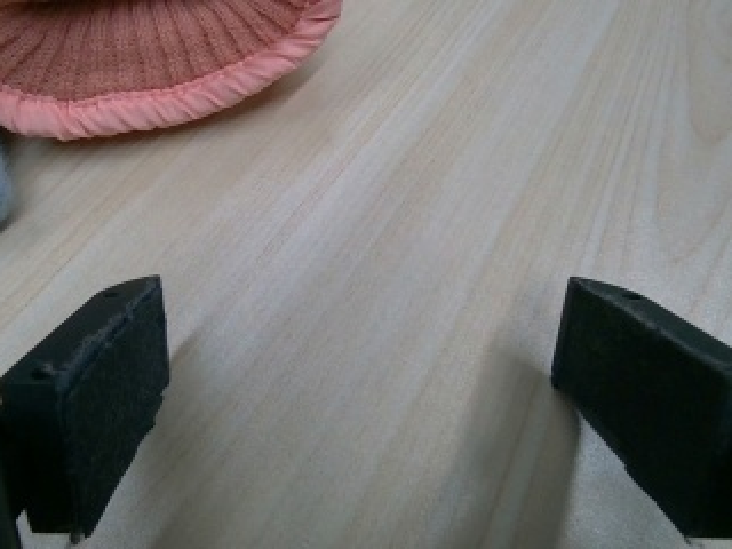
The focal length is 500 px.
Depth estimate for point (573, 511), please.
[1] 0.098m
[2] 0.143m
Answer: 1
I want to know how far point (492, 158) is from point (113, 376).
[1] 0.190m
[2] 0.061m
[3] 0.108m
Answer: 3
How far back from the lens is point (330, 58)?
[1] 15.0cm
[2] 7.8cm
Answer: 1
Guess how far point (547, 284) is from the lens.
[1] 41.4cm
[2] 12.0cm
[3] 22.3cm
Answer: 2
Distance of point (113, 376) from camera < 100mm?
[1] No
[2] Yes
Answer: 2
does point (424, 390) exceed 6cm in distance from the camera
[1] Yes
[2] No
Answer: 1
